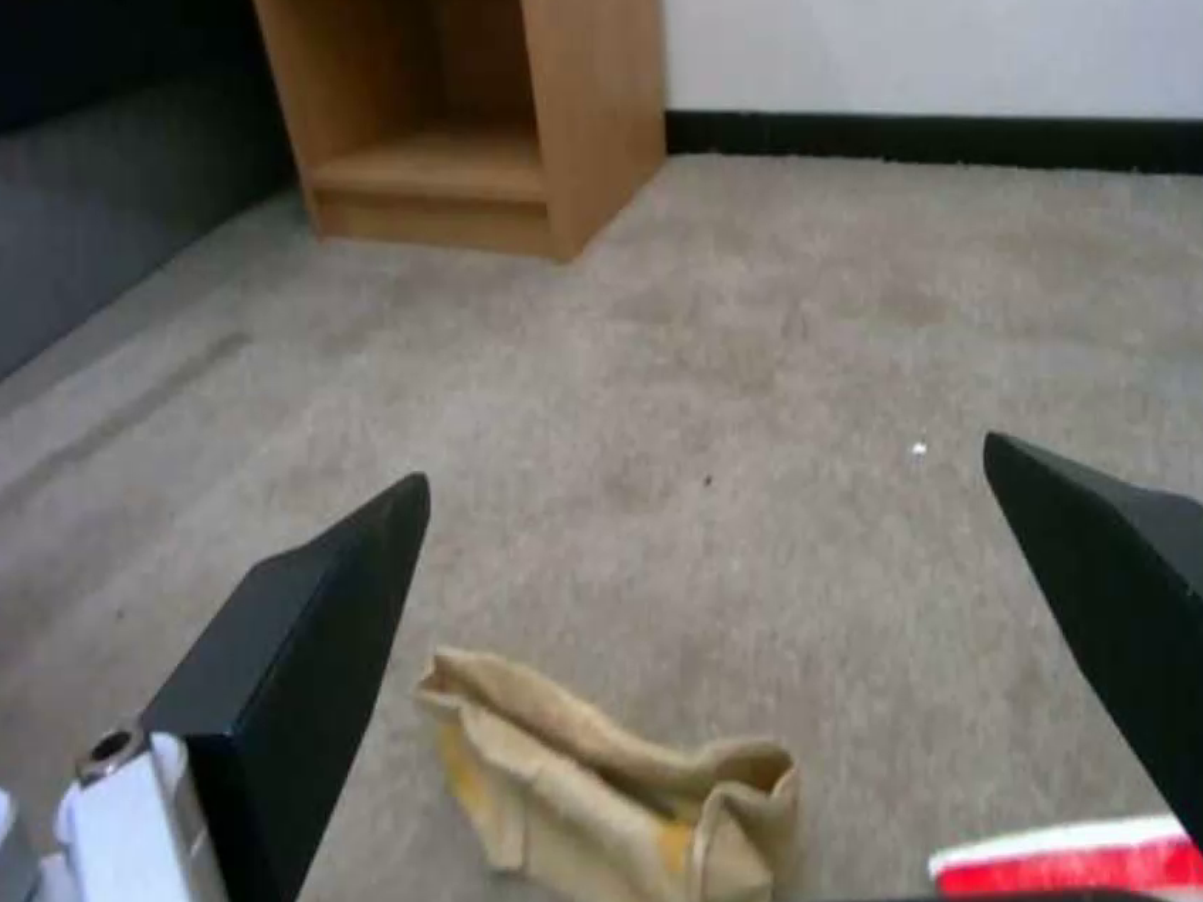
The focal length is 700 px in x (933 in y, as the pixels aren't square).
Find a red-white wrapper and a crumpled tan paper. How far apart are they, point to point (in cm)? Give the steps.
Red-white wrapper: at (1095, 857), depth ≈ 27.9 cm
Crumpled tan paper: at (612, 802), depth ≈ 29.0 cm
Difference in the image plane ≈ 19.5 cm
Depth difference = 29.0 − 27.9 = 1.1 cm
Straight-line distance = √(difference in the image plane² + depth difference²) = √(19.5² + 1.1²) = 19.5 cm
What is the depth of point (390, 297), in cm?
78.9
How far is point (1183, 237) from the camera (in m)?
0.694
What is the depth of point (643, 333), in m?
0.668
